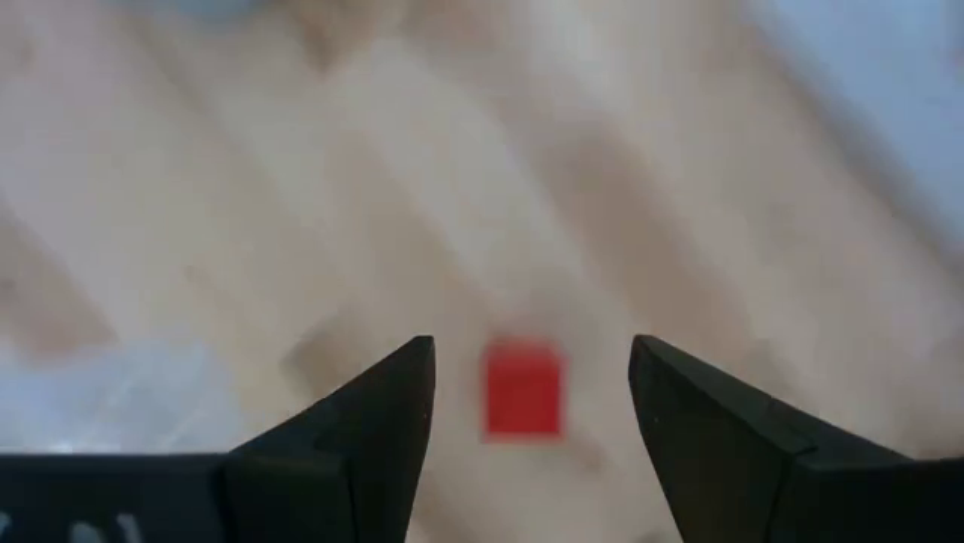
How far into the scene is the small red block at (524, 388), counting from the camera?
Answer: 7.1in
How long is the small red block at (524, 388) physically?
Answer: 1.6in
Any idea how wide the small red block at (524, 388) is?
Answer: 1.1in
